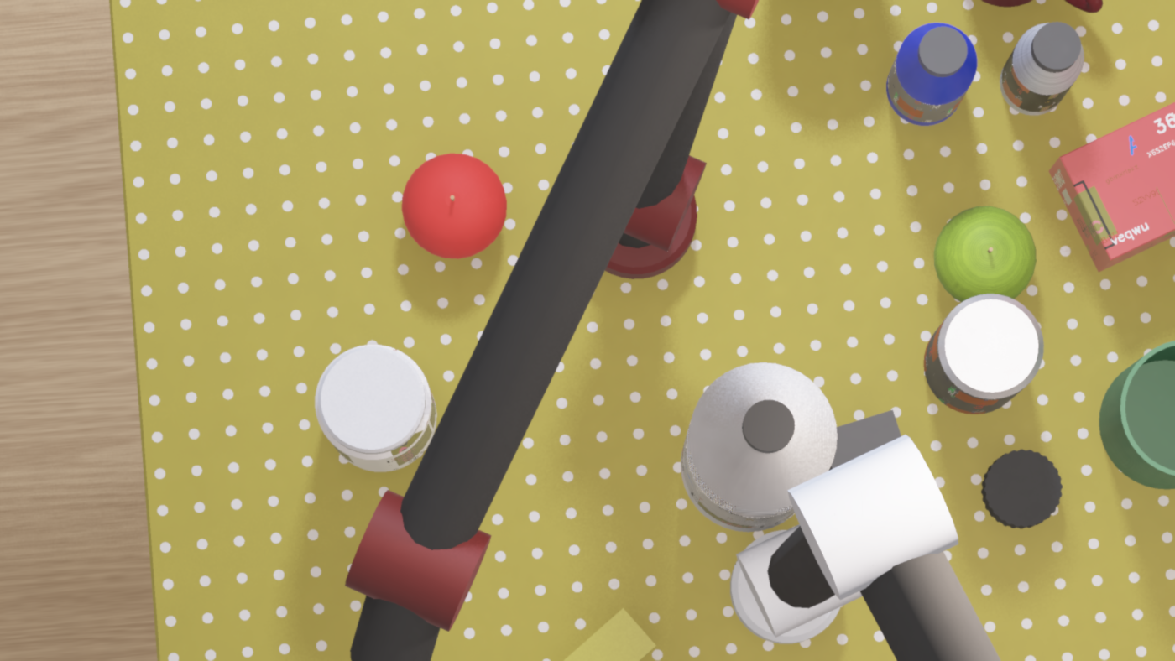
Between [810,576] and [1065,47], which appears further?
[1065,47]

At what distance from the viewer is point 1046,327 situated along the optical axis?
2740 mm

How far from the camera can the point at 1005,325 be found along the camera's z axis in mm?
2617

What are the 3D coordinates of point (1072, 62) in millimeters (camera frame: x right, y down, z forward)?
(302, -167, 2616)

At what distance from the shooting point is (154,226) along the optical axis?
2746 millimetres

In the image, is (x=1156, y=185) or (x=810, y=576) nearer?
(x=810, y=576)

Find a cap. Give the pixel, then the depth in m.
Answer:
(1021,489), 2.704 m

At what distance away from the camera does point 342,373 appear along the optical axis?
8.539 ft

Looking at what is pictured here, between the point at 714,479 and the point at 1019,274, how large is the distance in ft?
1.023

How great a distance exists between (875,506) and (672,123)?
0.460m

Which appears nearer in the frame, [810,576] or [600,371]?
[810,576]

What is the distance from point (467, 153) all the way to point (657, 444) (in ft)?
0.747

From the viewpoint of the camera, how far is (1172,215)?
268.1 cm

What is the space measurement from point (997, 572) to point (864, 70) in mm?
340

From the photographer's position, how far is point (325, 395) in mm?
2601

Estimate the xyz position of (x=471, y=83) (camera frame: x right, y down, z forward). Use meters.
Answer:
(-0.076, -0.162, 2.756)

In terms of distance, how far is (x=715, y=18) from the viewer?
226.6 cm

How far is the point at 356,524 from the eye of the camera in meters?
2.726
